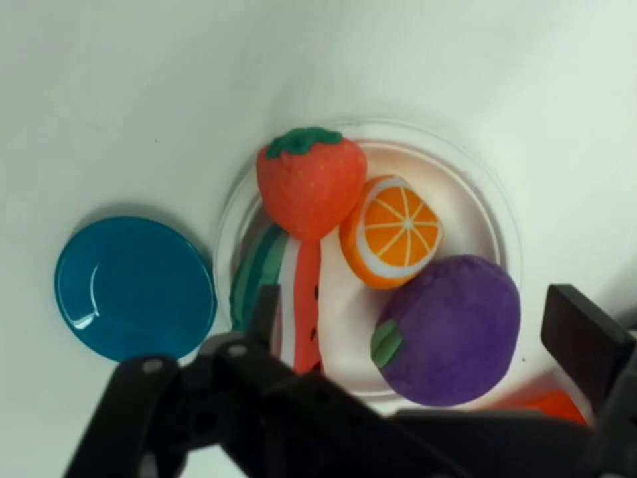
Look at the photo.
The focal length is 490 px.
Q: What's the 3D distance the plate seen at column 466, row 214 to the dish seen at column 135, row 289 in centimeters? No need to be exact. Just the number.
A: 21
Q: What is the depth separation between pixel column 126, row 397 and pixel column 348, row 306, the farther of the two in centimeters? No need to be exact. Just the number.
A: 20
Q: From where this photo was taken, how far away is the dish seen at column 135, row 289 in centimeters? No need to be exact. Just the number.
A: 30
